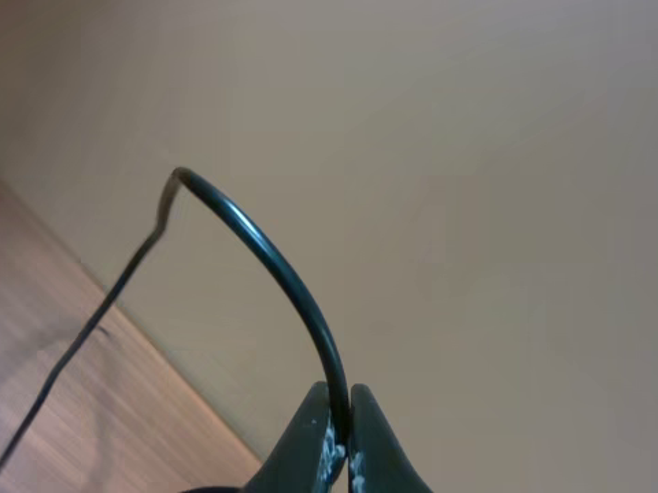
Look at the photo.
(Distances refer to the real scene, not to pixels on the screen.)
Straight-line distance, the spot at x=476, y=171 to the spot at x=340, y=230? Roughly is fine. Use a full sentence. Going straight from the spot at x=476, y=171 to the spot at x=340, y=230 covers 6 in.
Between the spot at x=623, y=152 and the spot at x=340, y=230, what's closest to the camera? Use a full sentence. Of the spot at x=623, y=152 and the spot at x=340, y=230, the camera is closer to the spot at x=623, y=152.
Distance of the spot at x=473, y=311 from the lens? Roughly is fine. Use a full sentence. The estimated depth of the spot at x=473, y=311 from the camera is 20 in.
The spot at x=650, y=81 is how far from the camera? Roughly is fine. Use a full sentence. The camera sees the spot at x=650, y=81 at a depth of 15 in.
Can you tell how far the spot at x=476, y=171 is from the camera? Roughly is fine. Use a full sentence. Seen from the camera, the spot at x=476, y=171 lies at a depth of 18 in.
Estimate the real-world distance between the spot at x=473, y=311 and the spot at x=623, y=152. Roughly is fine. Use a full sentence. Measured in 3D, the distance from the spot at x=473, y=311 to the spot at x=623, y=152 is 9 in.
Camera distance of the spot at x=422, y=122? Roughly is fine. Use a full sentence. From where the picture was taken, the spot at x=422, y=122 is about 18 in away.
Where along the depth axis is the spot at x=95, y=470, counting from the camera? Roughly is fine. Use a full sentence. In this image, the depth of the spot at x=95, y=470 is roughly 20 in.
